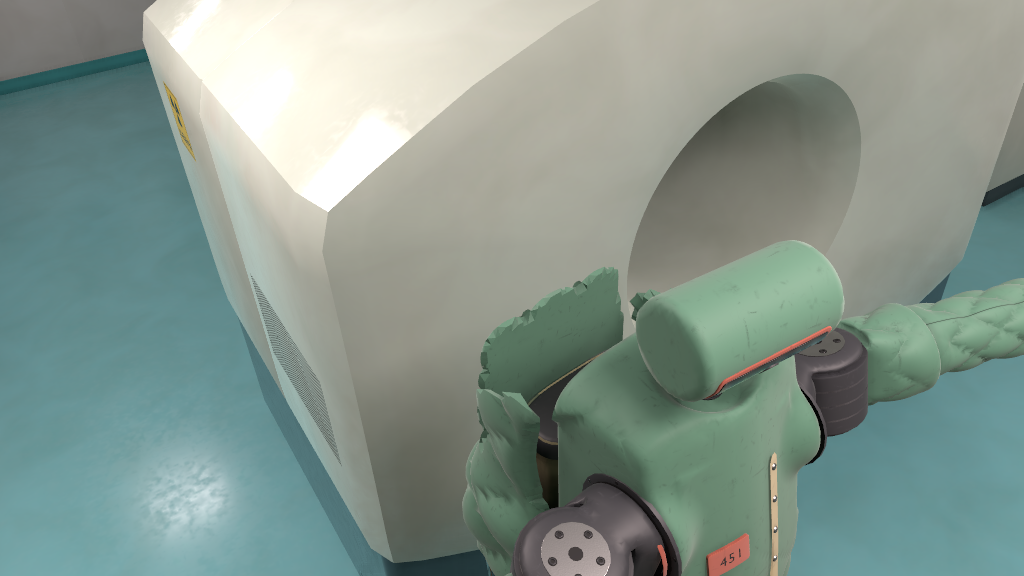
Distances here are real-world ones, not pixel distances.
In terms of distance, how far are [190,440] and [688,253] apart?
2004mm

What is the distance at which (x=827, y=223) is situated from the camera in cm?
233.7

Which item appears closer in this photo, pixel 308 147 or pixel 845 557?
pixel 308 147

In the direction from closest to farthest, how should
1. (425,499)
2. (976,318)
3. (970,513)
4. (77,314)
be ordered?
1. (976,318)
2. (425,499)
3. (970,513)
4. (77,314)

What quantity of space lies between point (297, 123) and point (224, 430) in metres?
1.967

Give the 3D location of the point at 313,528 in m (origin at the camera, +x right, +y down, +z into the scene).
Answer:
(-0.677, 0.820, 2.779)

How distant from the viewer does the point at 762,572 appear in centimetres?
107.8

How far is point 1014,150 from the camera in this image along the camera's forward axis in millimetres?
4038

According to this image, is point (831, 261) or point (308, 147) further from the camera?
point (831, 261)

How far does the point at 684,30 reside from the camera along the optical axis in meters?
1.592

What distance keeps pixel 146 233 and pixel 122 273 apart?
1.203 feet

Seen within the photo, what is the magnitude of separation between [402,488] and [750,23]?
48.99 inches

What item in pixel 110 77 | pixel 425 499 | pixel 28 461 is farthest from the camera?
pixel 110 77

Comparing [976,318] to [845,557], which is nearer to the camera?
[976,318]

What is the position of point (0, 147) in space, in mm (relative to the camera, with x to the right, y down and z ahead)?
(-3330, -915, 5306)

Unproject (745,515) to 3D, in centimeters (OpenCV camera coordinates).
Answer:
(28.7, 28.0, 100.2)

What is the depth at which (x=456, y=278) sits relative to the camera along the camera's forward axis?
1.594m

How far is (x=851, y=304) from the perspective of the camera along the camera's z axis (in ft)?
8.284

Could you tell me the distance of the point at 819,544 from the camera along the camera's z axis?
263.3 cm

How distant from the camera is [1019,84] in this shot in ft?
7.891

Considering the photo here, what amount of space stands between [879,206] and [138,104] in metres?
5.152

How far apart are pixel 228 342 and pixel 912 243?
8.991 ft

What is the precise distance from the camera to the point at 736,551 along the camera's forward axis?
1.009 m
